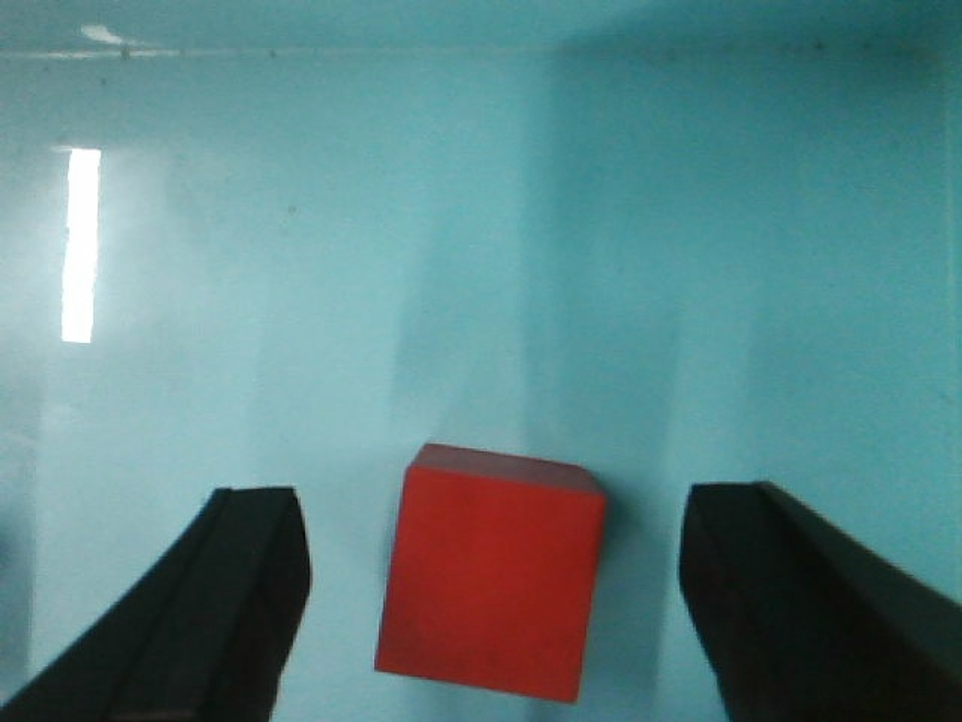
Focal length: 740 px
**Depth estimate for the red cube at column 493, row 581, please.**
14.1 cm

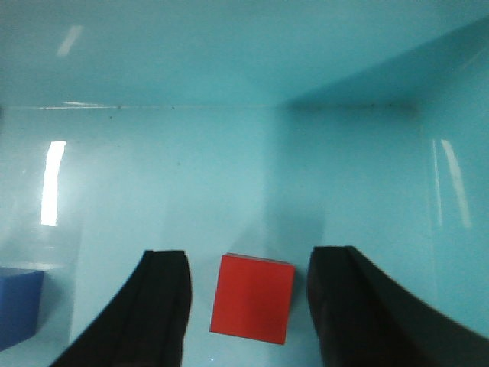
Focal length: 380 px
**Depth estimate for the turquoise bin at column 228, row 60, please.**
16.6 cm

